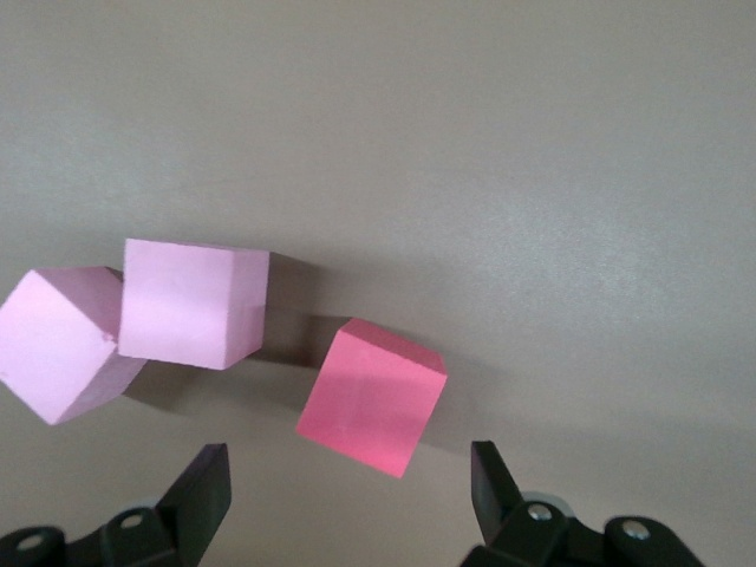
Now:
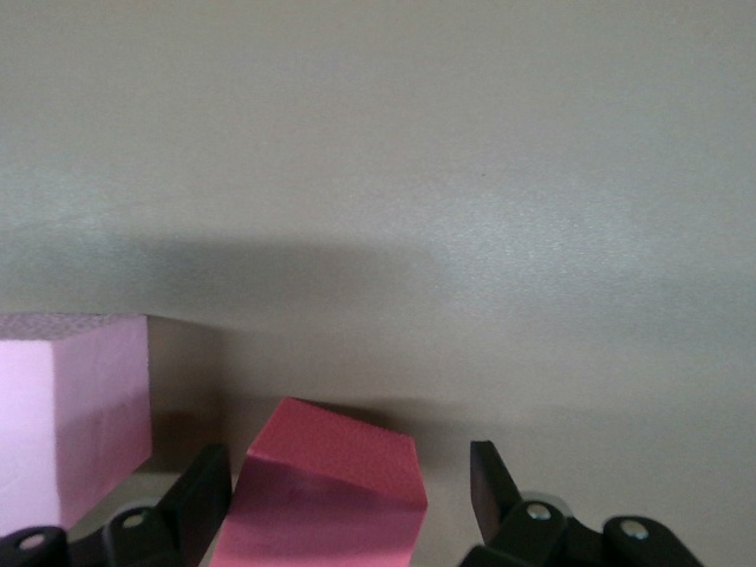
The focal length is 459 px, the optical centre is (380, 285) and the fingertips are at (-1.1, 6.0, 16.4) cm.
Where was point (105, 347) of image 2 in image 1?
[251, 265]
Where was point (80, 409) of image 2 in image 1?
[238, 298]
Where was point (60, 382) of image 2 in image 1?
[233, 277]
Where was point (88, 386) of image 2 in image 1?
[242, 286]
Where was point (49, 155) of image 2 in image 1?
[217, 136]
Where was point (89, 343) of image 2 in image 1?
[246, 258]
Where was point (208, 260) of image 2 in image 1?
[315, 219]
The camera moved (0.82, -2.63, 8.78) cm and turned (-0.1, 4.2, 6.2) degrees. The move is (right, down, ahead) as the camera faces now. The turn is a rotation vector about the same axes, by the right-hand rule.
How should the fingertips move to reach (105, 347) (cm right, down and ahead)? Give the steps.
Match in image 1: (251, 265)
Lens distortion: small
Without the rotation = (251, 265) rotated by (0.1, -4.2, -6.2) degrees = (212, 280)
Shift in x = 212 - 105 = 107 px
Pixels from centre = 212 - 380 = -168 px
Depth = (focal length · move right - pixels from centre · move ahead) / shift = (459 · 0.82 - (-168) · 8.78) / 107 = (376.38 - (-1475.04)) / 107 = 1851.42 / 107 = 17.3 cm
Right of the camera = (x - centre x) · depth / focal length = (105 - 380) · 17.3 / 459 = -10.4 cm
Down from the camera = (y - centre y) · depth / focal length = (347 - 285) · 17.3 / 459 = 2.3 cm
Offset = (right, down, depth) - fingertips = (-10.4, 2.3, 17.3) - (-1.1, 6.0, 16.4) = (-9.3, -3.7, 0.9) cm
Would closing now pinch that exact spot? no
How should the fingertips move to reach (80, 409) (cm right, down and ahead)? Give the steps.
Match in image 1: (238, 298)
Lens distortion: small
Without the rotation = (238, 298) rotated by (0.1, -4.2, -6.2) degrees = (203, 315)
Shift in x = 203 - 80 = 123 px
Pixels from centre = 203 - 380 = -177 px
Depth = (focal length · move right - pixels from centre · move ahead) / shift = (459 · 0.82 - (-177) · 8.78) / 123 = (376.38 - (-1554.06)) / 123 = 1930.44 / 123 = 15.7 cm
Right of the camera ≈ -10.4 cm
Down from the camera ≈ 4.3 cm
Offset = (right, down, depth) - fingertips = (-10.4, 4.3, 15.7) - (-1.1, 6.0, 16.4) = (-9.3, -1.7, -0.7) cm
Would closing now pinch that exact spot? no
